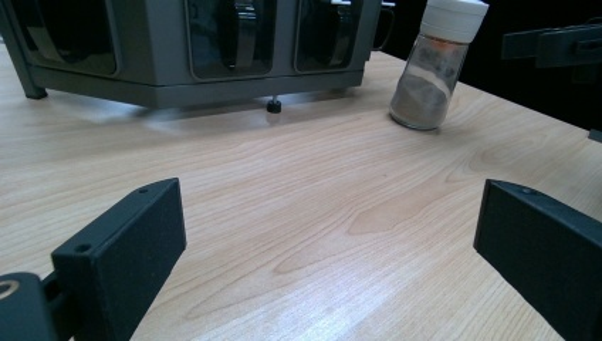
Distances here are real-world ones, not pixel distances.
The Euclidean distance from the spot at pixel (215,16) to the spot at pixel (250,291) measures 8.4 inches.
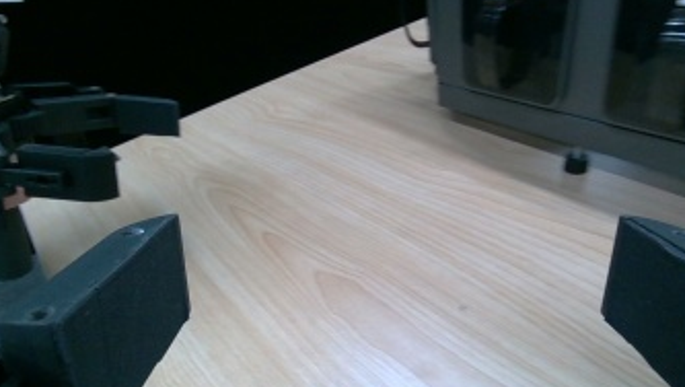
The Euclidean distance from the spot at pixel (558,27) to the spot at pixel (155,173) measures 13.0 inches.
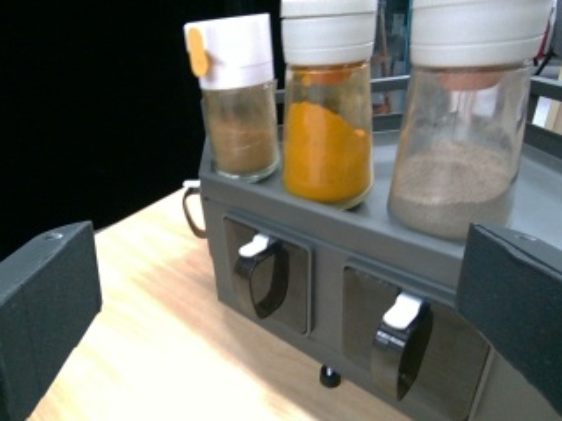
The Euclidean distance from the spot at pixel (441,211) to the spot at pixel (278,328) measures 6.2 inches.
